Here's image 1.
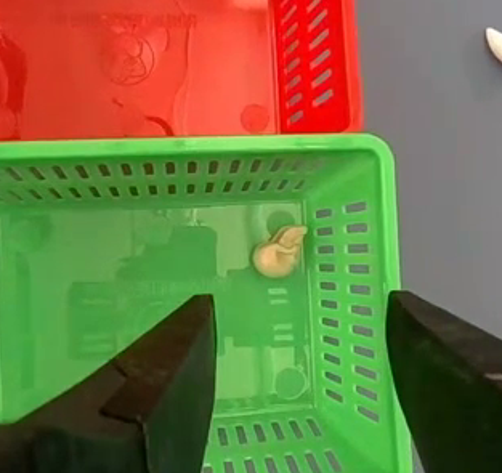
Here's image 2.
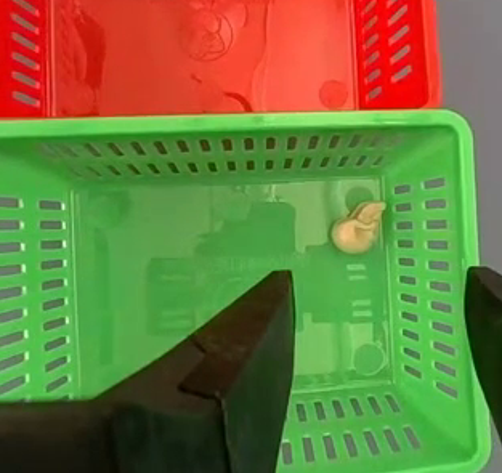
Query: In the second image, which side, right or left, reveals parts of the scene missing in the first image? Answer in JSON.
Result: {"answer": "left"}
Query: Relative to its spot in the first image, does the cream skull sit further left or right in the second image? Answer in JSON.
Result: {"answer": "right"}
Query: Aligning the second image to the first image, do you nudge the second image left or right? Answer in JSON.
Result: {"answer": "left"}
